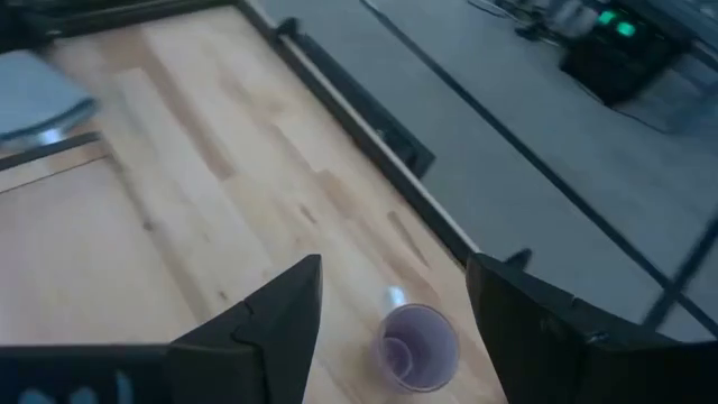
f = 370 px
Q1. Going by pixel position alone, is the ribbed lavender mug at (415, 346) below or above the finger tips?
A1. In the photo, the ribbed lavender mug at (415, 346) is below the finger tips.

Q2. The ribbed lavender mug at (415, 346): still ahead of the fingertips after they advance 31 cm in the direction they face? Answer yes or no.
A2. no

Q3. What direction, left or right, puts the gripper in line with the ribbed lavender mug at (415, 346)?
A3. Right, judging by the image.

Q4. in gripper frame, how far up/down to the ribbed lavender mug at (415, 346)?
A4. Move the gripper 22.2 cm down.

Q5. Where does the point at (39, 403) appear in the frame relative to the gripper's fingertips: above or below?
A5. The point at (39, 403) appears below the gripper's fingertips in the frame.

